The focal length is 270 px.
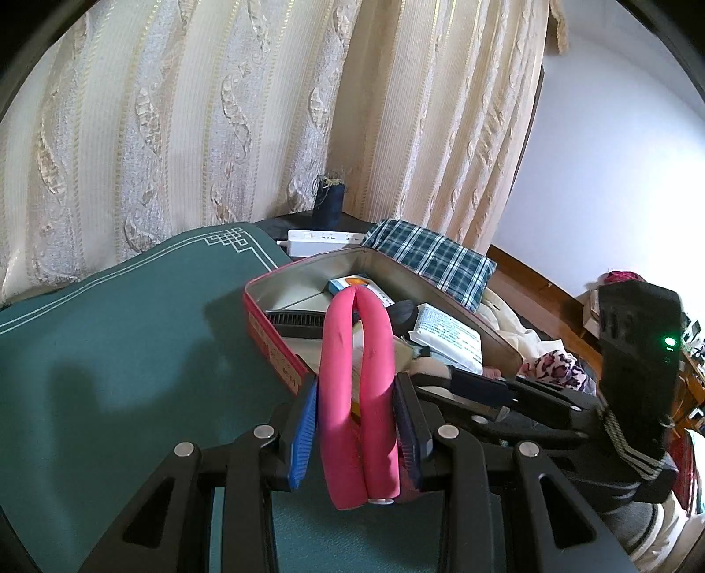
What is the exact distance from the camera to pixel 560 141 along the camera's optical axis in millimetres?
1477

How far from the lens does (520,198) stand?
6.564 ft

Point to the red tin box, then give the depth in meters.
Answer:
(273, 340), 0.217 meters

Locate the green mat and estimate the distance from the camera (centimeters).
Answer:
(132, 353), 21.8 centimeters

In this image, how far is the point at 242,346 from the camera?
10.44 inches

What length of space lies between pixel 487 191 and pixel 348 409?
1.41m

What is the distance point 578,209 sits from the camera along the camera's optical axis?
165.3 centimetres

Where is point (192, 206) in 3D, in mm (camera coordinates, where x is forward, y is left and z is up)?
(380, 279, 175)

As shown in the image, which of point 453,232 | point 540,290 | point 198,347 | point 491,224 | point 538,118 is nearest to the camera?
point 198,347

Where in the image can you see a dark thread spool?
(328, 201)

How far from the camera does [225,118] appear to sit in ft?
1.04

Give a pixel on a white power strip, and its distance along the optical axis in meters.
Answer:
[326, 240], 0.428 meters

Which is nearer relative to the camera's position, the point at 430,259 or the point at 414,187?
the point at 430,259

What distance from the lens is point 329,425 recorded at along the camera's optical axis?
4.00 inches

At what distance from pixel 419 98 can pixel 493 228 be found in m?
1.19

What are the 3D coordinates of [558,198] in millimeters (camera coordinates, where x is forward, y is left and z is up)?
(1751, -1780, 973)

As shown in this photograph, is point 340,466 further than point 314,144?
No

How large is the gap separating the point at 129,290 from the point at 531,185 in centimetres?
269.2

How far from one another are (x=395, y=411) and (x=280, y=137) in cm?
50.1

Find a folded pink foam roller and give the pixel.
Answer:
(355, 379)

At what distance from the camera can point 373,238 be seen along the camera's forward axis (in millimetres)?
409

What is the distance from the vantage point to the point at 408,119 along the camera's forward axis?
43.0 cm
